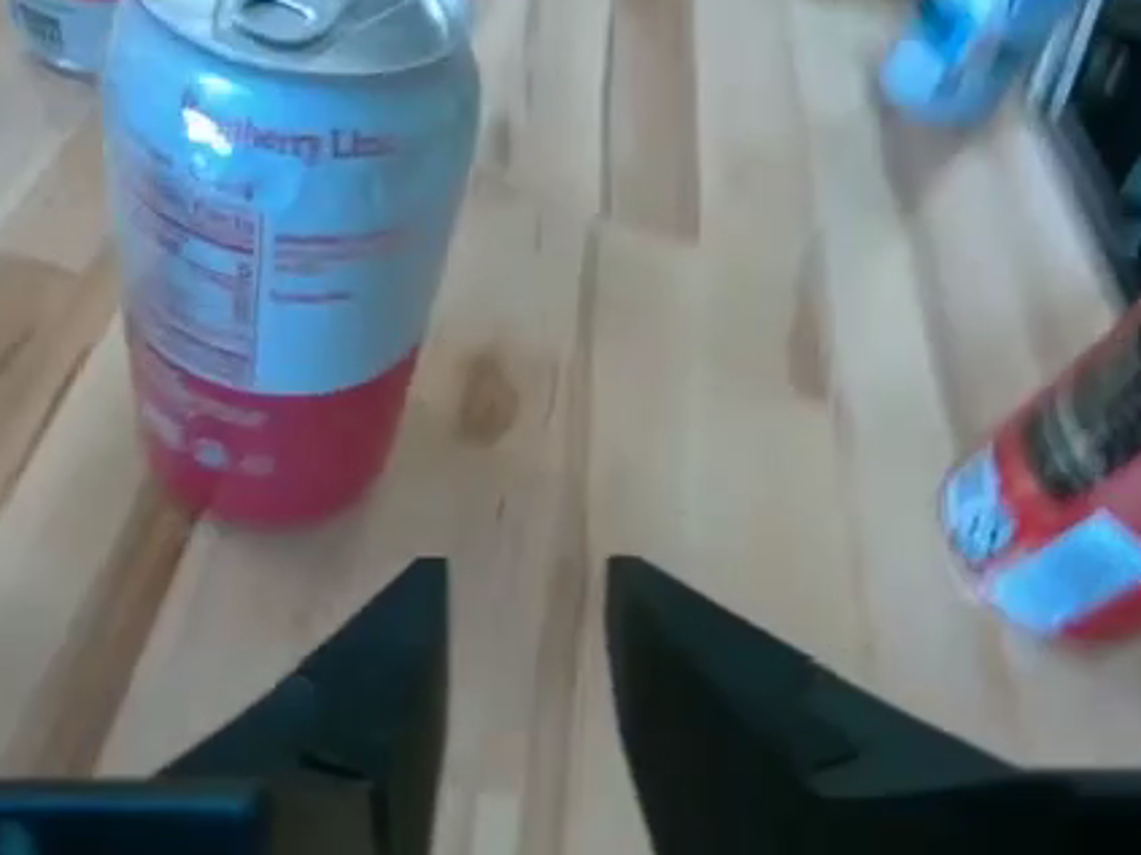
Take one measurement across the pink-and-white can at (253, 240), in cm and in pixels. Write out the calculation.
Physical size ≈ 5.9 cm
Edge pixels: (120, 240), (449, 240)
Size in the image = 449 - 120 = 329 px
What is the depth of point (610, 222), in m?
0.32
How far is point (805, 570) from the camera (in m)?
0.24
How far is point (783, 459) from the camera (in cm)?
26.7
